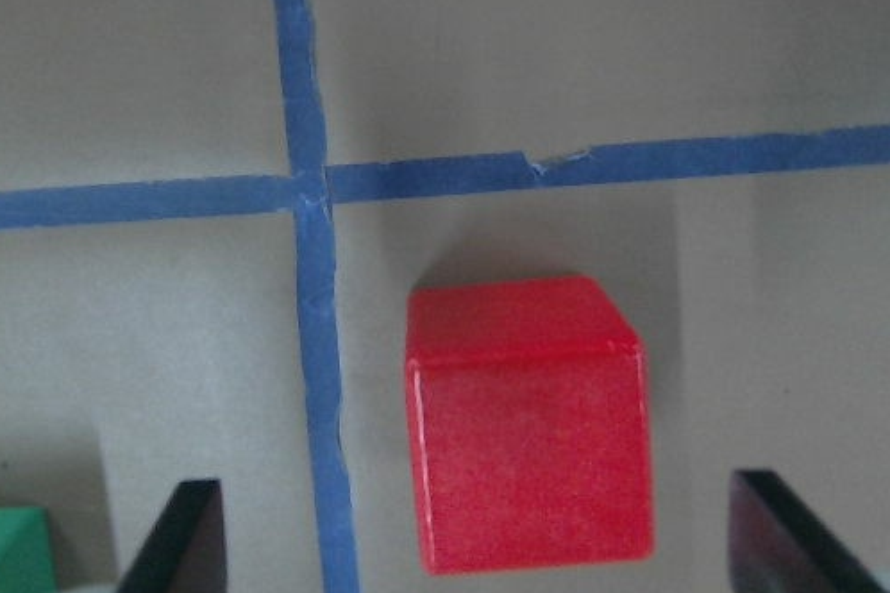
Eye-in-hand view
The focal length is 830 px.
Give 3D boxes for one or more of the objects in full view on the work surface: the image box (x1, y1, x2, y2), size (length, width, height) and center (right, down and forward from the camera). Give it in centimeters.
1. red cube: [406, 277, 654, 573], [4.9, 4.8, 4.9], [1.6, 2.5, 19.8] cm

